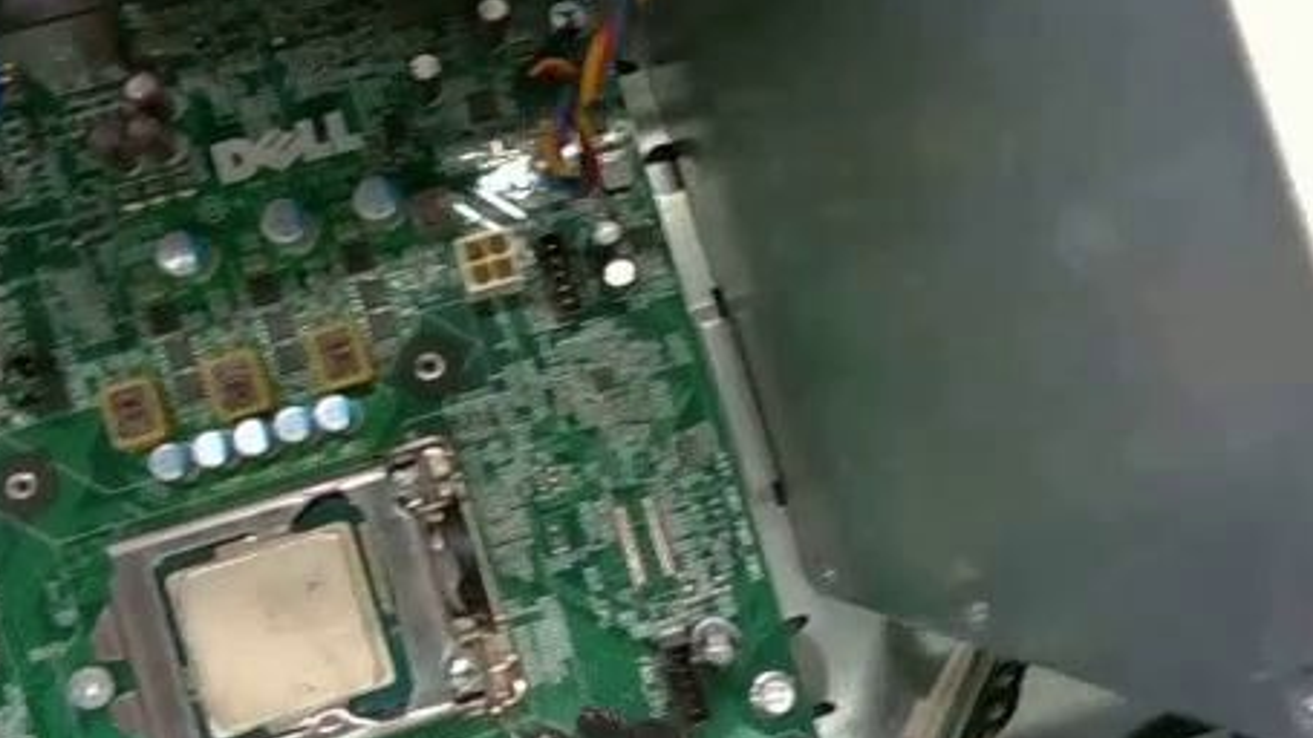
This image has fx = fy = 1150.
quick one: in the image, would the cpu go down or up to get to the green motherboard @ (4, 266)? up
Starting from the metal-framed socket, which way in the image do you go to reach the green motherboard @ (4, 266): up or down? up
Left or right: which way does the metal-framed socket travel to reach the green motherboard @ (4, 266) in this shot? left
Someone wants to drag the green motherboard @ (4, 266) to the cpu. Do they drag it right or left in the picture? right
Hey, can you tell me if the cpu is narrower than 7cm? yes
